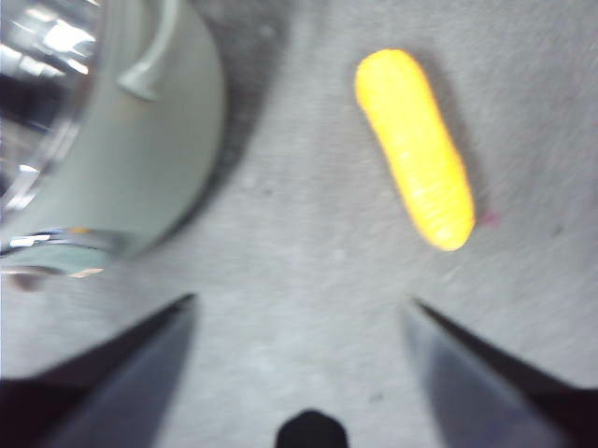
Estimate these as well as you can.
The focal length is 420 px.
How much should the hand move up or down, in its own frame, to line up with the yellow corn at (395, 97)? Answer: The TCP, moving up or down in the gripper's frame to center on the yellow corn at (395, 97), needs to go 5.0 cm up.
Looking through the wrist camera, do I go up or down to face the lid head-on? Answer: Going by the hand-eye camera, the hand must shift toward the lid up.
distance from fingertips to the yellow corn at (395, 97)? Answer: The gap between the jaw tips and the yellow corn is about 18.6 cm.
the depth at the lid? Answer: From the viewpoint of this photo, the lid is 31.8 cm away.
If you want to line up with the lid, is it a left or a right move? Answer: Aligning the TCP with the lid requires a shift to the left.
